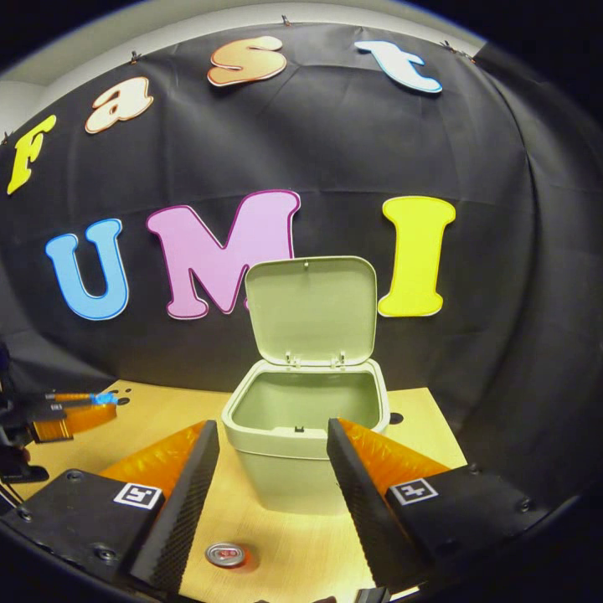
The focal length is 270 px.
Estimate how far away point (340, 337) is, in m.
0.383
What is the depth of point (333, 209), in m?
0.462
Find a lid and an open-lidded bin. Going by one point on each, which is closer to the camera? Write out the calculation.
Lid: at (311, 294), depth ≈ 36.8 cm
Open-lidded bin: at (314, 382), depth ≈ 42.6 cm
Compare the depths: 36.8 < 42.6
Closer: lid
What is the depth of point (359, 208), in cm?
45.0
